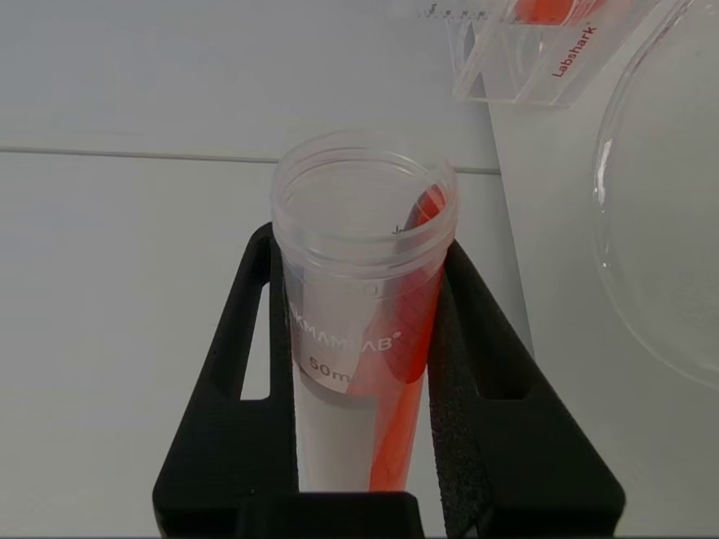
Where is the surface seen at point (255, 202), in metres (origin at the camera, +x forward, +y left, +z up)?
(0.389, 0.079, 0.051)

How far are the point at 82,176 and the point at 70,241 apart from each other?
53 mm

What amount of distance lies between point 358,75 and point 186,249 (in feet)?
0.70

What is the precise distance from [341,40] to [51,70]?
0.24 meters

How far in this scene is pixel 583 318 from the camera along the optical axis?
325 millimetres

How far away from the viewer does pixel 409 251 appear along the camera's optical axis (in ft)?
0.32

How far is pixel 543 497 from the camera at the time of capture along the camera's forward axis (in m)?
0.07

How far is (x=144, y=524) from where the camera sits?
0.977 feet

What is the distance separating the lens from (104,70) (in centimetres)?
40.3

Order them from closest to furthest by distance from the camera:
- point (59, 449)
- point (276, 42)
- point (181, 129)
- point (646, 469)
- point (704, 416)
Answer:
point (704, 416)
point (646, 469)
point (59, 449)
point (181, 129)
point (276, 42)

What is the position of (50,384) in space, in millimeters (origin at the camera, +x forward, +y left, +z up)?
(316, 196, -73)

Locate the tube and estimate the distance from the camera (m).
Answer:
[361, 294], 0.101 m

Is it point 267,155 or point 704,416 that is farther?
point 267,155

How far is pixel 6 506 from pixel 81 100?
0.955ft

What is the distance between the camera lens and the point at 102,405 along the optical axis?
0.32 metres

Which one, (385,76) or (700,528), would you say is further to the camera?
(385,76)

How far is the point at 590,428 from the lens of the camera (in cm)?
31.5

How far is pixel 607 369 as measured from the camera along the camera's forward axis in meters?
0.30
